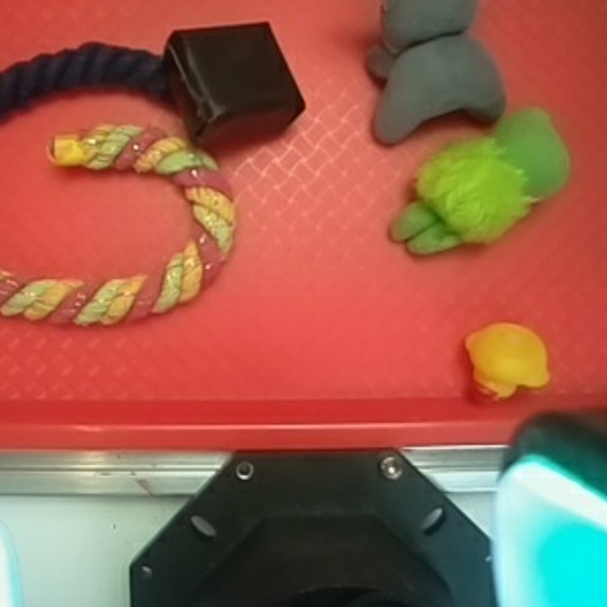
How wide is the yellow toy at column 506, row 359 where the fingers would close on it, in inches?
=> About 1.2 inches
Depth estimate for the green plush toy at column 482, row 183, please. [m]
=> About 0.266 meters
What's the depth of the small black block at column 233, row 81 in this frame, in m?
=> About 0.253 meters
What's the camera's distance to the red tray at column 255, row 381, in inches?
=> About 11.2 inches
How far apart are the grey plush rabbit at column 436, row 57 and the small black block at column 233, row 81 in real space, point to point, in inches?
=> About 3.3 inches
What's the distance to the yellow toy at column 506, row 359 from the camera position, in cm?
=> About 27.3 centimeters
